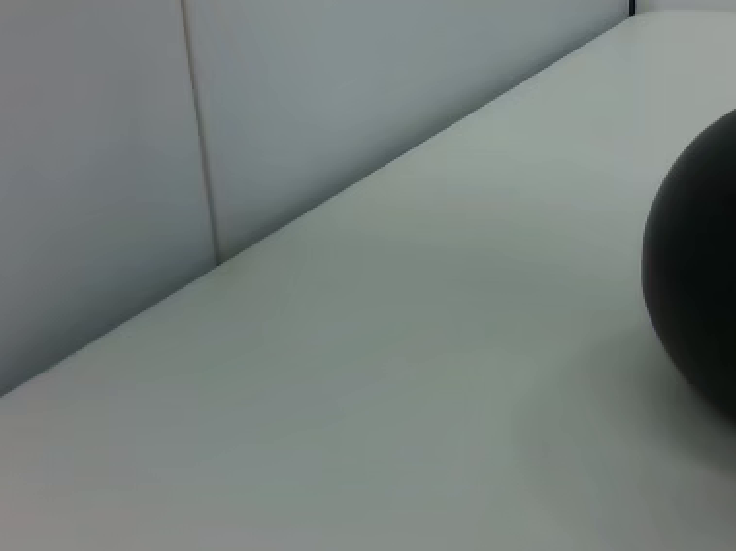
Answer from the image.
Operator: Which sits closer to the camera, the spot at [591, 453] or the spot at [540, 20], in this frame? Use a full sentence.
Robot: Checking the spot at [591, 453] against the spot at [540, 20], the one with less depth is the spot at [591, 453].
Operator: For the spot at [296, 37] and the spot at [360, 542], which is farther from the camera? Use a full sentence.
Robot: Of the pair the spot at [296, 37] and the spot at [360, 542], the one farther out is the spot at [296, 37].
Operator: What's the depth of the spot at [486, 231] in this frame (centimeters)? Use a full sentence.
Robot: Seen from the camera, the spot at [486, 231] lies at a depth of 50.1 centimetres.
